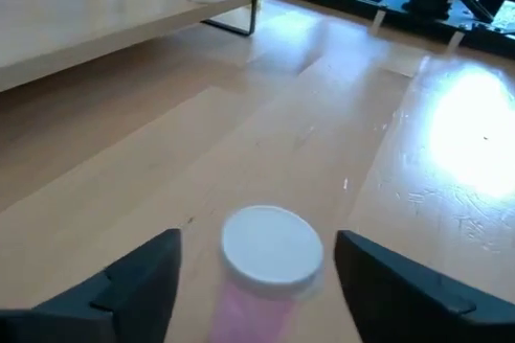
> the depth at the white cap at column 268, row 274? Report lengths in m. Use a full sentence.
The camera depth at the white cap at column 268, row 274 is 0.08m.
